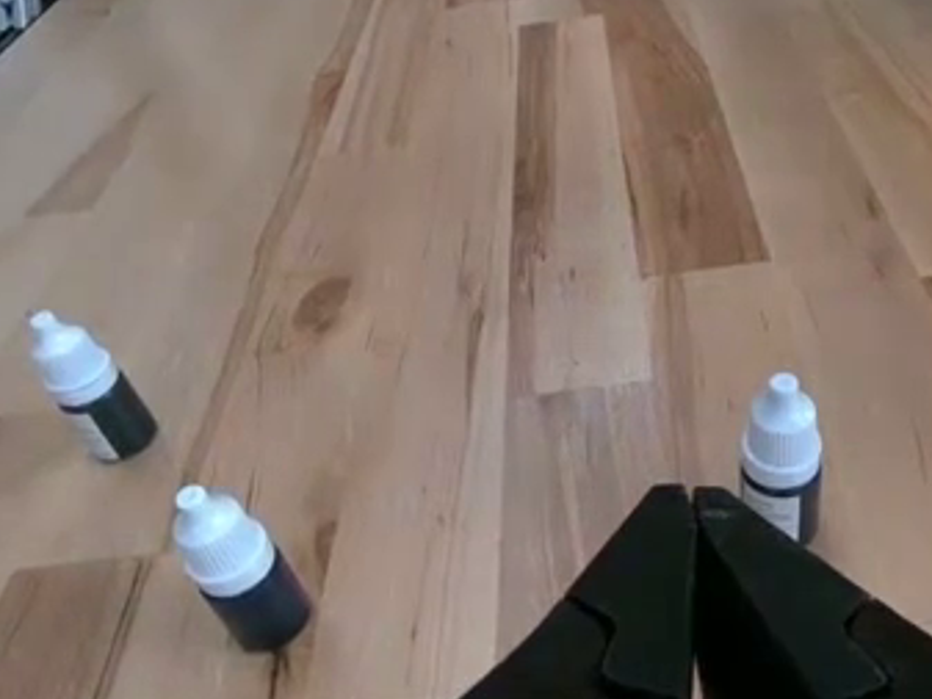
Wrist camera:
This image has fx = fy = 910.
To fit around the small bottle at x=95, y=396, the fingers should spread 2 cm.
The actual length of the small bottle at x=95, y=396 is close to 5 cm.
